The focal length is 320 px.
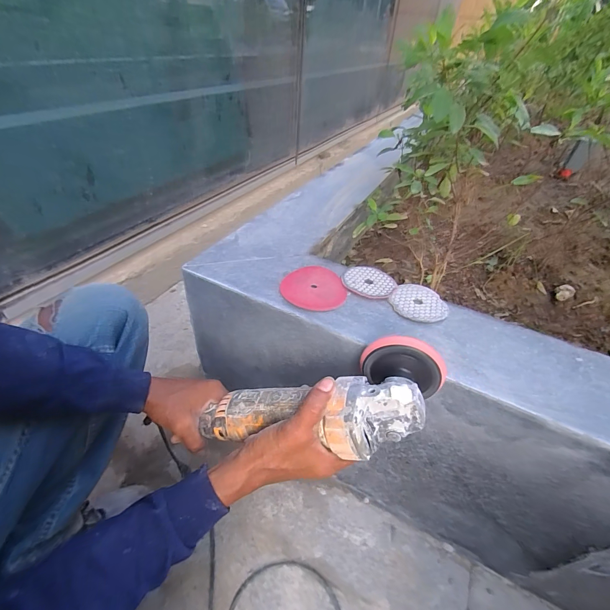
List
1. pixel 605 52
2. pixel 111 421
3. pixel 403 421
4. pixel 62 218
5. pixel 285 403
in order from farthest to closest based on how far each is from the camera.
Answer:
pixel 605 52, pixel 62 218, pixel 111 421, pixel 285 403, pixel 403 421

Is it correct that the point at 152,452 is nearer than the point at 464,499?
No

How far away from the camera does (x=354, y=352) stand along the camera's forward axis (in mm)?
420

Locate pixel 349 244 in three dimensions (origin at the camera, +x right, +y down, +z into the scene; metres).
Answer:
(0.103, -0.139, 0.743)

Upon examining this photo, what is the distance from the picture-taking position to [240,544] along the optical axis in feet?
1.871

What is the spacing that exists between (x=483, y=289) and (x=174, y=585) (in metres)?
0.772

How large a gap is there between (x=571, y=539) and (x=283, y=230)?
0.620 meters

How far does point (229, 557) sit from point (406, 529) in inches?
12.59

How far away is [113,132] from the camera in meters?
0.767

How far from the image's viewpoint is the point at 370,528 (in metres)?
0.599

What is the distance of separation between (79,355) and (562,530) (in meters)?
0.644

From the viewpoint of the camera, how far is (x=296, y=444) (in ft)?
1.045

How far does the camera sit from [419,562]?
22.30 inches

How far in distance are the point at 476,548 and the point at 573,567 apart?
0.134 metres

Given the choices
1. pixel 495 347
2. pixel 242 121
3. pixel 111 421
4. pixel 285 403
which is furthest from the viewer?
pixel 242 121

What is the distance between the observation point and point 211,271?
496 mm

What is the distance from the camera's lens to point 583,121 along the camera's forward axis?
1.198 m

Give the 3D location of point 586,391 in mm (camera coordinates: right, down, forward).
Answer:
(321, 99, 371)

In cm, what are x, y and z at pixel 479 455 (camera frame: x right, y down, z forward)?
(22.7, 19.6, 42.1)

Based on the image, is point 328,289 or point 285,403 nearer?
point 285,403

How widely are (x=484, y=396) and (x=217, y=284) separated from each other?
0.372 metres

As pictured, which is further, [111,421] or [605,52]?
[605,52]

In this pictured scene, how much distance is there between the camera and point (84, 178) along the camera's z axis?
0.753 metres
